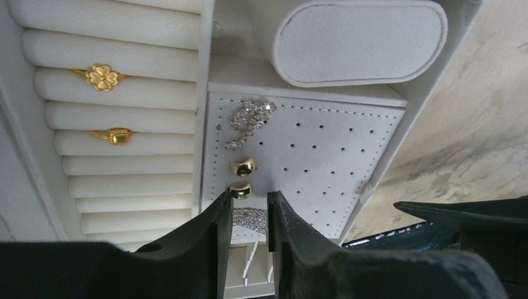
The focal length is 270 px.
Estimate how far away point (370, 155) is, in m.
0.15
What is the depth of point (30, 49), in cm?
9.2
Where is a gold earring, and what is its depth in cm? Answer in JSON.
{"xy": [243, 168], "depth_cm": 13.6}
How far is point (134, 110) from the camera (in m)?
0.12
